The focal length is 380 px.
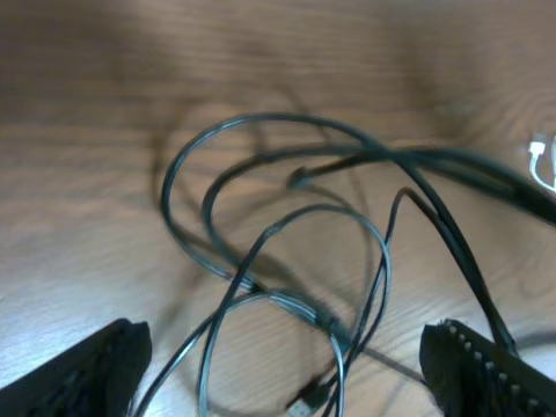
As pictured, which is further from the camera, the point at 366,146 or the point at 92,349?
the point at 366,146

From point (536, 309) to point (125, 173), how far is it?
55.7 cm

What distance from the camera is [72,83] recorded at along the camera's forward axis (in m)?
0.193

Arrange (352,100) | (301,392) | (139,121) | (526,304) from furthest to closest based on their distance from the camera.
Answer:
(526,304) → (352,100) → (301,392) → (139,121)

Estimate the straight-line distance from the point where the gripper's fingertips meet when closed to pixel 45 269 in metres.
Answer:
0.144

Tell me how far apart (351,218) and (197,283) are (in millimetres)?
137

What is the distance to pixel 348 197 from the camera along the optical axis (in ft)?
0.990

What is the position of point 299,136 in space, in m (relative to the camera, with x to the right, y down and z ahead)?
(0.016, -0.053, 0.275)

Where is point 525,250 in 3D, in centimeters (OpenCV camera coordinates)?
(33.1, 5.7, 49.0)

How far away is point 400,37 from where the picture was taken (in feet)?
1.146

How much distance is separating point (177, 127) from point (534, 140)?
518 mm

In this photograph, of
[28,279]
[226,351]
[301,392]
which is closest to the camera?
[28,279]

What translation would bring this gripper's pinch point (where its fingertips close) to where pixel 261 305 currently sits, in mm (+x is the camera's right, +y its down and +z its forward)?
(-13, 31, 157)

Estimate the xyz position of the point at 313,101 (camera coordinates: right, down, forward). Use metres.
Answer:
(0.027, -0.081, 0.285)

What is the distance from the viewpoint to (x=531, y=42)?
0.525 metres

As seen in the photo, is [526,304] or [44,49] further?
[526,304]

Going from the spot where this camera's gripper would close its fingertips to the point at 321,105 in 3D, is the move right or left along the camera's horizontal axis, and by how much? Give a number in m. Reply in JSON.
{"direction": "right", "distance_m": 0.032}

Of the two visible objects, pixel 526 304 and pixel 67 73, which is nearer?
pixel 67 73

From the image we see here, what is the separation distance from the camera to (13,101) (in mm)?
178

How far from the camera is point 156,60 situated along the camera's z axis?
0.714 ft

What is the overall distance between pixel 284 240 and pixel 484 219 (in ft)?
0.946

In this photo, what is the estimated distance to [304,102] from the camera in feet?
0.916

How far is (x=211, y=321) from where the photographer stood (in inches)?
9.11

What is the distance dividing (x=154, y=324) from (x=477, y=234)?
364 mm

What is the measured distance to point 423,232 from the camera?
0.360 m

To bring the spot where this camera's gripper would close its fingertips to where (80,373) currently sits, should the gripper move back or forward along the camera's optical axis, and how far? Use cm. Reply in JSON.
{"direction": "back", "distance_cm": 2.3}

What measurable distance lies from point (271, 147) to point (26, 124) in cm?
14.1
